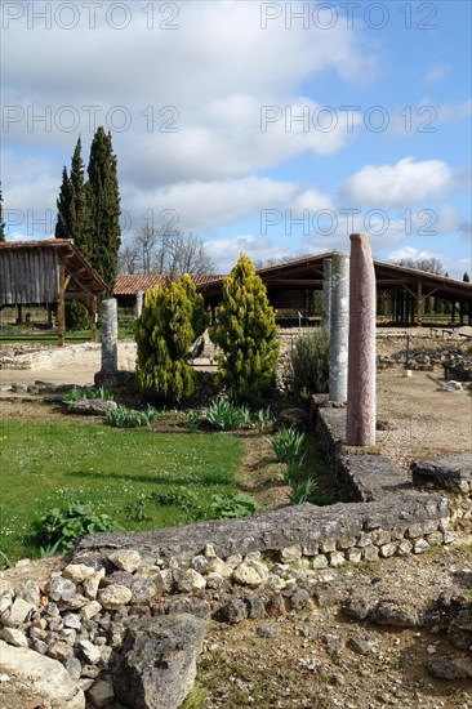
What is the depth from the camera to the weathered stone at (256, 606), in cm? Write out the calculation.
Opposite edges: (252, 594), (258, 619)
True size across the line of sight ≈ 16.3 cm
Size in the image = √((258 − 252)² + (619 − 594)²) = 26 px
Focal length ≈ 690 px
Depth = focal length × true size / size in the image = 690 × 16.3 / 26 = 432.6 cm
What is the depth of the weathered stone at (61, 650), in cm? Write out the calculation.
Opposite edges: (49, 645), (72, 656)
True size across the line of sight ≈ 13.8 cm
Size in the image = √((72 − 49)² + (656 − 645)²) = 25 px
Depth = focal length × true size / size in the image = 690 × 13.8 / 25 = 380.9 cm
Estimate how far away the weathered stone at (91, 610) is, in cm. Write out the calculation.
Opposite edges: (82, 619), (99, 603)
True size across the line of sight ≈ 13.9 cm
Size in the image = √((99 − 82)² + (619 − 603)²) = 23 px
Depth = focal length × true size / size in the image = 690 × 13.9 / 23 = 417.0 cm
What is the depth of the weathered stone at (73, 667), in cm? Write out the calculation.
Opposite edges: (67, 658), (80, 677)
True size across the line of sight ≈ 12.5 cm
Size in the image = √((80 − 67)² + (677 − 658)²) = 23 px
Depth = focal length × true size / size in the image = 690 × 12.5 / 23 = 375.0 cm
